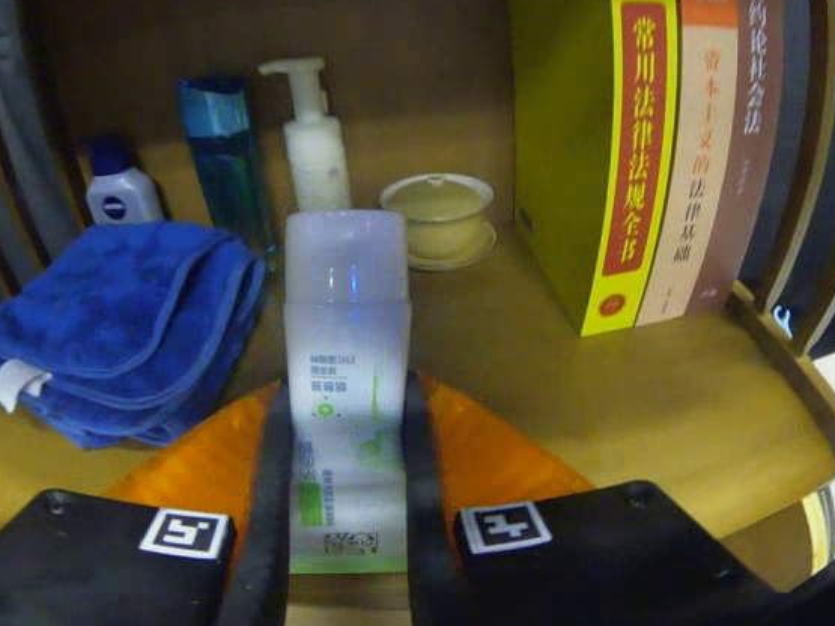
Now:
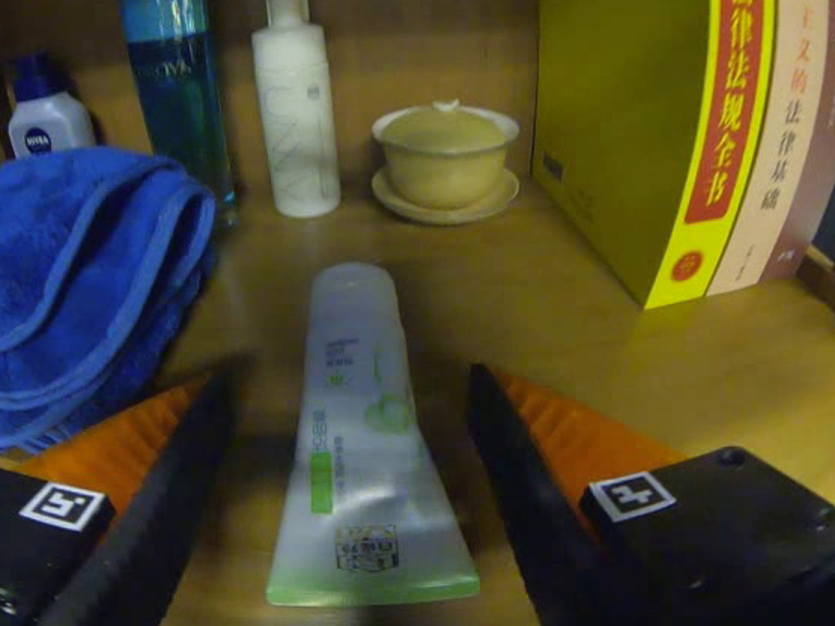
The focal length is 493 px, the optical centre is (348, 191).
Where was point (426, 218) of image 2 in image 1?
[422, 266]
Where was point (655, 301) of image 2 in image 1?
[588, 330]
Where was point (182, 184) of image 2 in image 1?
[242, 253]
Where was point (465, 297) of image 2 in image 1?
[446, 326]
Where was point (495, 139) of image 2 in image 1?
[474, 206]
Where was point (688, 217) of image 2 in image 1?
[605, 271]
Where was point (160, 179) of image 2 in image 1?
[225, 249]
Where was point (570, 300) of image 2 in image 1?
[525, 328]
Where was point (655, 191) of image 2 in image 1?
[583, 251]
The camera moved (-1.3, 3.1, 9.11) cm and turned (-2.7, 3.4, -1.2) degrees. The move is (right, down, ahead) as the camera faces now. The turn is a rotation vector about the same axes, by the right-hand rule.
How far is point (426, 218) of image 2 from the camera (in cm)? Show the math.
Same point in image 1: (422, 266)
Lens distortion: too large to triangulate
Depth: about 29.6 cm
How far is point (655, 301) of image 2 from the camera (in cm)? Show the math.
Same point in image 1: (588, 330)
Lens distortion: too large to triangulate
Depth: about 20.3 cm
